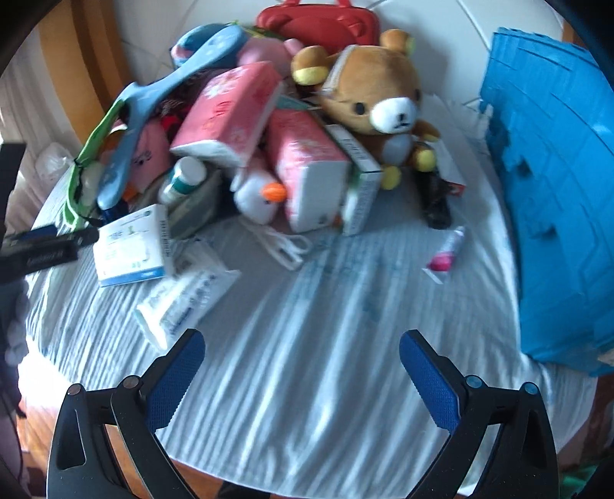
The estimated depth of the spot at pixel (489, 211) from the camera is 254 millimeters.
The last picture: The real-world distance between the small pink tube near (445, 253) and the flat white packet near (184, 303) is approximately 272 millimeters.
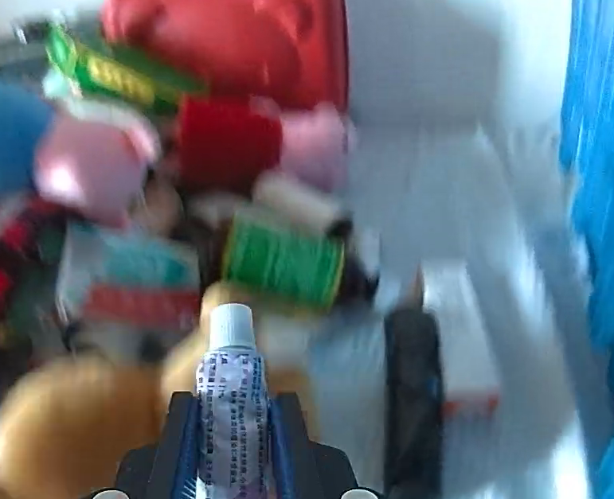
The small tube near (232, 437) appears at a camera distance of 107 millimeters.
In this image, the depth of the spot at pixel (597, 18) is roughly 302 millimeters.
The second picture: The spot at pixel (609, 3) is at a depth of 270 millimeters.
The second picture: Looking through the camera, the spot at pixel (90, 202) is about 321 millimeters away.
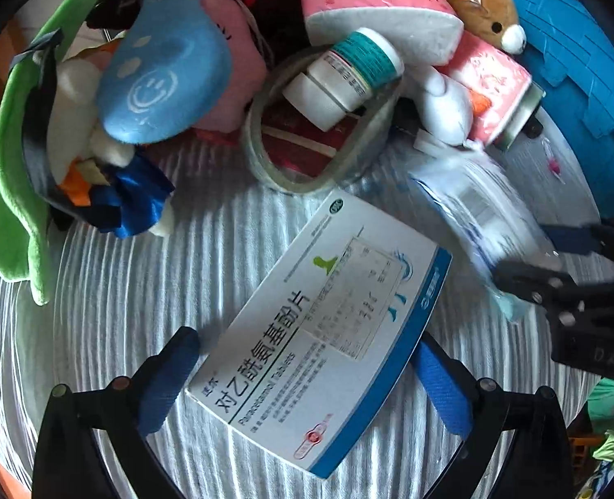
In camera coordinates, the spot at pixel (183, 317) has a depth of 115 millimeters.
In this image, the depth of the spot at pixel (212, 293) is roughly 121 millimeters.
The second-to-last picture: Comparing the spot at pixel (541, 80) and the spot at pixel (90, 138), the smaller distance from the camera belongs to the spot at pixel (90, 138).
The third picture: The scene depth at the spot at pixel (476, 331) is 111 millimeters.
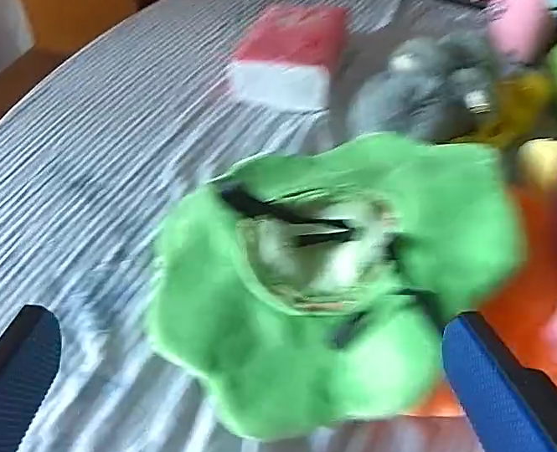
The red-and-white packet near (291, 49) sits 424 millimeters from the camera.
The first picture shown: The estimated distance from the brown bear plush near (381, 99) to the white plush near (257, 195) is 148 millimeters.
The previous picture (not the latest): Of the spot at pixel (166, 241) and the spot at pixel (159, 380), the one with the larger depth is the spot at pixel (166, 241).
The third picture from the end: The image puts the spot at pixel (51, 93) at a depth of 506 millimeters.
